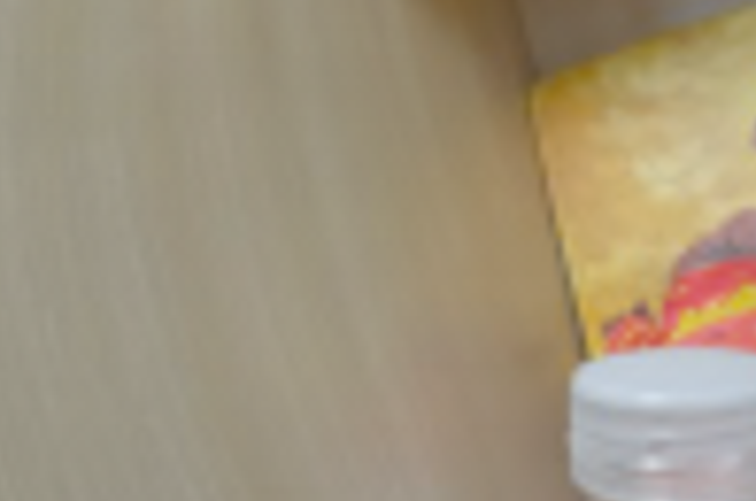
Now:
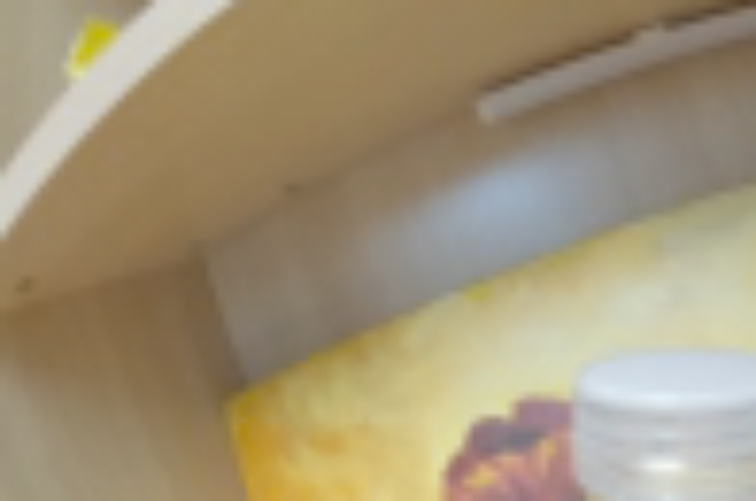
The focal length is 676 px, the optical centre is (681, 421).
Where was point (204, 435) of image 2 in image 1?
[515, 97]
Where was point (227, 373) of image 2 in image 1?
[531, 69]
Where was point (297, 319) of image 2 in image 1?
[607, 30]
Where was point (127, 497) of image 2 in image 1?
[460, 94]
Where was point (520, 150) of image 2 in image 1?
out of view
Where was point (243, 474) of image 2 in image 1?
[541, 140]
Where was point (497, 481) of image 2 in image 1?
out of view
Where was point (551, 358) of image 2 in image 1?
out of view
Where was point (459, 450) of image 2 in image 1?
out of view
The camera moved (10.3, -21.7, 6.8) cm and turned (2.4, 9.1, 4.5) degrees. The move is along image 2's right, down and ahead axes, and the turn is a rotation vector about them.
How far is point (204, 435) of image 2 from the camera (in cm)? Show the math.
Same point in image 1: (515, 97)
Lens distortion: too large to triangulate
Depth by eye ≈ 36.2 cm
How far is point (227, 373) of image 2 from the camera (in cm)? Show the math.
Same point in image 1: (531, 69)
Lens distortion: too large to triangulate
Depth by eye ≈ 39.9 cm
